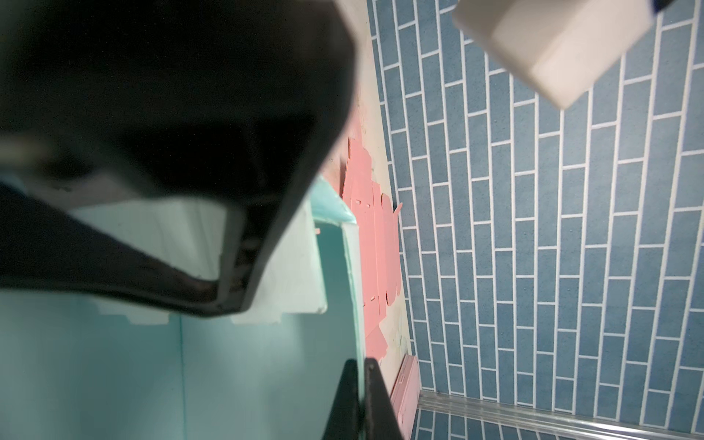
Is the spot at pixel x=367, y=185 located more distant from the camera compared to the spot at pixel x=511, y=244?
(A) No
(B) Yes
(A) No
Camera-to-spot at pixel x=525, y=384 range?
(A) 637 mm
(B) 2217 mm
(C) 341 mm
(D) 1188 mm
(A) 637 mm
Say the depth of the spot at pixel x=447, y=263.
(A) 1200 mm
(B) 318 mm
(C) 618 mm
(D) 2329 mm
(C) 618 mm
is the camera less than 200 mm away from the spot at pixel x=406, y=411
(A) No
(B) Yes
(A) No
